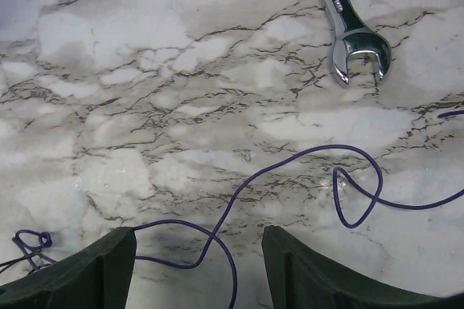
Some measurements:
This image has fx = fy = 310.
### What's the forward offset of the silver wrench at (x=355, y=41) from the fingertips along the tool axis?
I'd say 0.081 m.

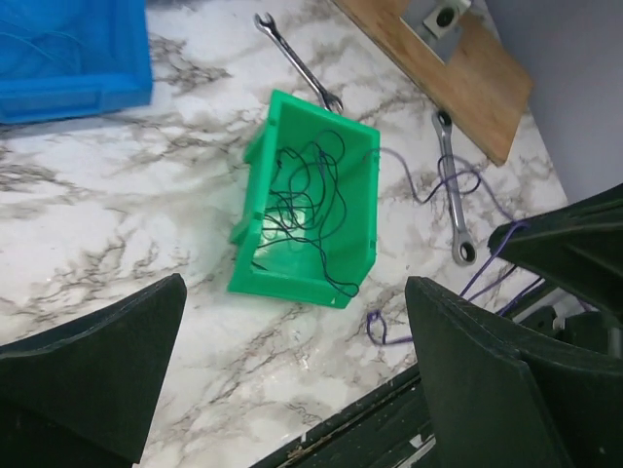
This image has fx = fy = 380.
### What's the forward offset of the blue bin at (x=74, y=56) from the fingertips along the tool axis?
I'd say 0.264 m.

